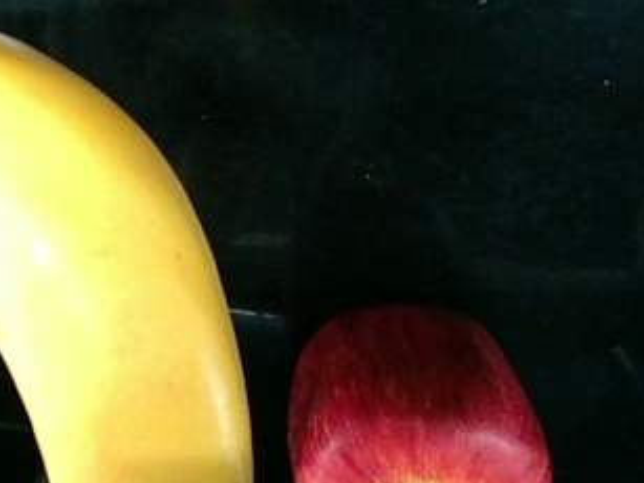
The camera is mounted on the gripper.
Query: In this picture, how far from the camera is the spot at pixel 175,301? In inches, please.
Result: 4.5 in
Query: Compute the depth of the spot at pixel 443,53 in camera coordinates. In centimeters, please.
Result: 21.3 cm
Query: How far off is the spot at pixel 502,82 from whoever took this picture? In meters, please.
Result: 0.218 m
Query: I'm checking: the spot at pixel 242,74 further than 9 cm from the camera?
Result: Yes
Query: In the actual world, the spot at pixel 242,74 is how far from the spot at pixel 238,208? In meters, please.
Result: 0.040 m
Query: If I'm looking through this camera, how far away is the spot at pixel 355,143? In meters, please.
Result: 0.224 m
